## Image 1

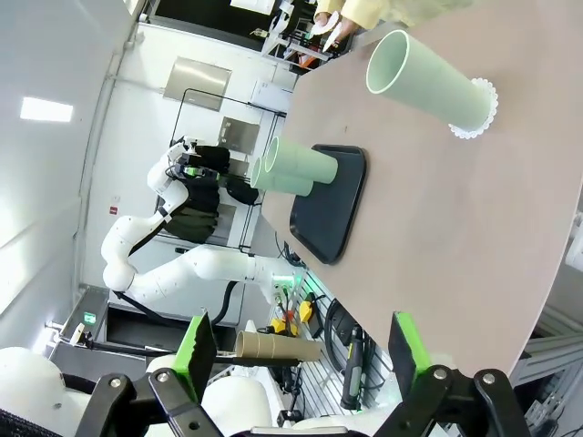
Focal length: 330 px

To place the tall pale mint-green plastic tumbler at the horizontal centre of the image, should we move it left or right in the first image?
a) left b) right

a

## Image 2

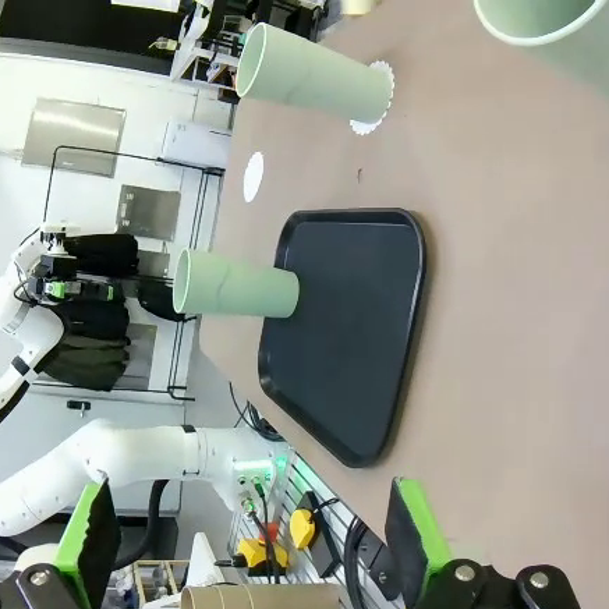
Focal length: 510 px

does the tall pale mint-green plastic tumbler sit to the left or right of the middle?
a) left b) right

a

